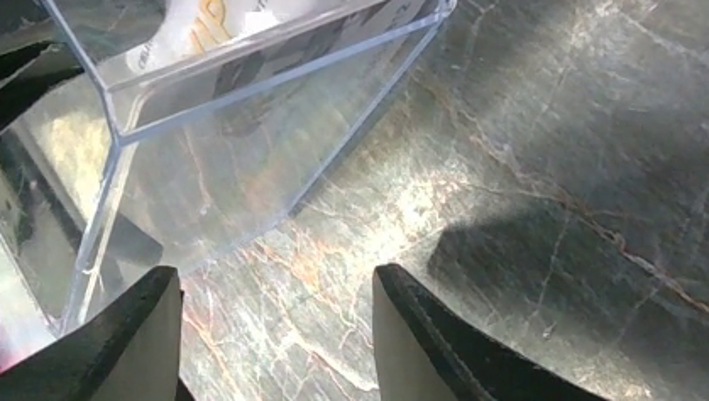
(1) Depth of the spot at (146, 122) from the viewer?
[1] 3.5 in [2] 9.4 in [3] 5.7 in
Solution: [1] 3.5 in
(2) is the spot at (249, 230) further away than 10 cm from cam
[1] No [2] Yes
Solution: [2] Yes
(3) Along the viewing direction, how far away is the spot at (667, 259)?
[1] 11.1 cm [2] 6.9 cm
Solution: [1] 11.1 cm
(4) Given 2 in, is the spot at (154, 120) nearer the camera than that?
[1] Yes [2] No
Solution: [2] No
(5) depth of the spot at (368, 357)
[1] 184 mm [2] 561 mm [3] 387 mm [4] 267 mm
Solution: [1] 184 mm
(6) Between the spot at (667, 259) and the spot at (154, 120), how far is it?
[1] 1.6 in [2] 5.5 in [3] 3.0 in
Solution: [3] 3.0 in
